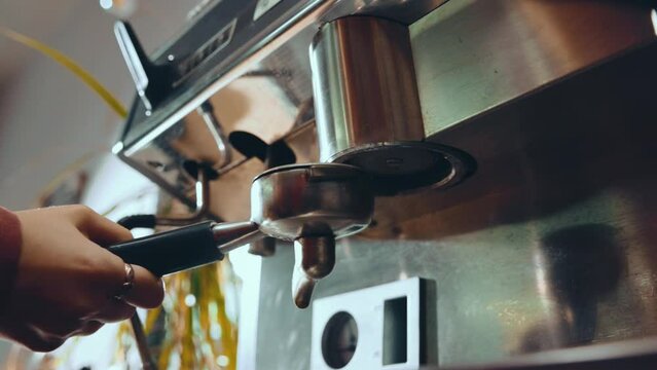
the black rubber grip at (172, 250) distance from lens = 67 cm
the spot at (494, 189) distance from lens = 76 cm
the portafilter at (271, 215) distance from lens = 64 cm
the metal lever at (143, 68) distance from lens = 88 cm
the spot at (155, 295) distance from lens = 68 cm
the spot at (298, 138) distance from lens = 83 cm
